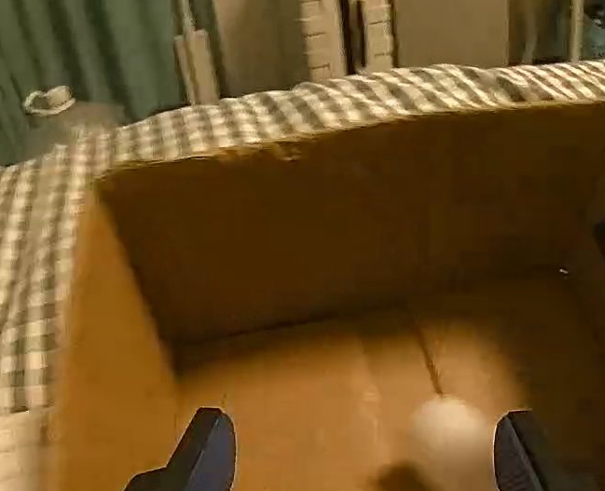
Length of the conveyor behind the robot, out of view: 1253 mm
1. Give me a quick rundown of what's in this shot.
A gripper is reaching into an open cardboard box holding a blurry white object, with a checkered cloth around the box and a green curtain behind.
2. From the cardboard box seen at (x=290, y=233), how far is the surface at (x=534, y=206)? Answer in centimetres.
~11.0 cm
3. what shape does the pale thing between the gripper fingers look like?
Roundish, blurred
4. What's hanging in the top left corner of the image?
It's a green curtain.
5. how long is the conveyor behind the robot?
1253 mm
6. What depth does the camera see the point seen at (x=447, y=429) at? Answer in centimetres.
~23.0 cm
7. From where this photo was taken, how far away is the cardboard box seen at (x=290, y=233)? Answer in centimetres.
~23.1 cm
